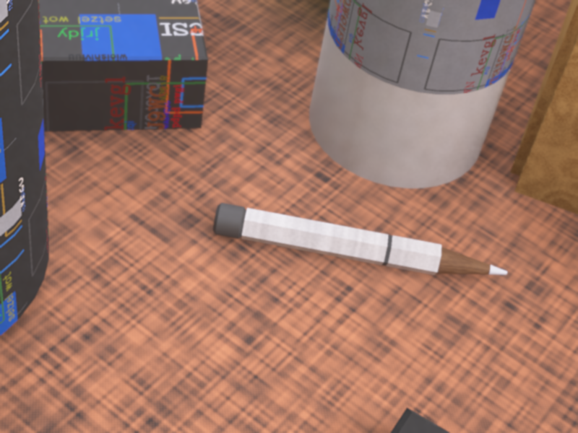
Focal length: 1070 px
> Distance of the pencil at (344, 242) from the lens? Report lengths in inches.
12.4 inches.
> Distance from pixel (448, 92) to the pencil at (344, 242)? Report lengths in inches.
That's roughly 2.1 inches.
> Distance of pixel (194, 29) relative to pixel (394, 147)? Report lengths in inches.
~2.9 inches
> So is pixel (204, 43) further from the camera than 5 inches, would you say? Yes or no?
Yes
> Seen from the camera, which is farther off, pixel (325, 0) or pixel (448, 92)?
The farther one is pixel (325, 0).
